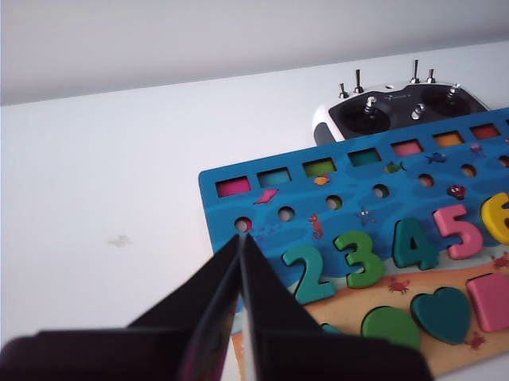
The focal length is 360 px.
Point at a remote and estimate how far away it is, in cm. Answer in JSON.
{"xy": [398, 111], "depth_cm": 33.7}
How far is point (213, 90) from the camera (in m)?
0.515
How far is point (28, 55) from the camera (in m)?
0.459
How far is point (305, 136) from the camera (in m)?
0.422
